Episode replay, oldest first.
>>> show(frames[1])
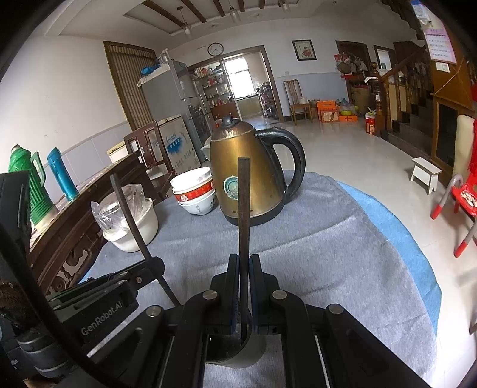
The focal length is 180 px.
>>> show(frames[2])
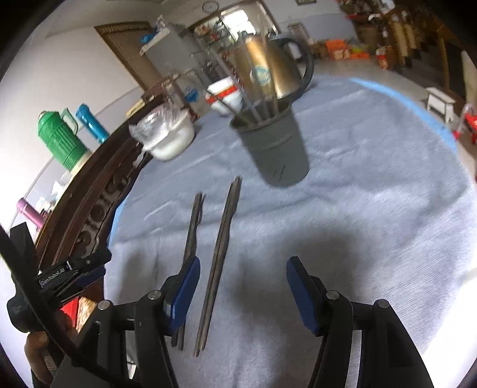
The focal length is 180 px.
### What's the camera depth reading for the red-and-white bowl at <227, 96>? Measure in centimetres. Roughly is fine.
approximately 45 centimeters

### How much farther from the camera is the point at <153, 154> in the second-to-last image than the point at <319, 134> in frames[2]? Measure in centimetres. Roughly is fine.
114 centimeters

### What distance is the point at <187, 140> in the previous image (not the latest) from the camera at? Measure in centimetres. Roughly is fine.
approximately 232 centimeters

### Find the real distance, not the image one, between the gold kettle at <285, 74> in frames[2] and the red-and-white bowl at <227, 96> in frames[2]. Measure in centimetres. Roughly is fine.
approximately 18 centimeters

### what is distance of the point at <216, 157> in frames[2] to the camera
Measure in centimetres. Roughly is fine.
approximately 39 centimeters

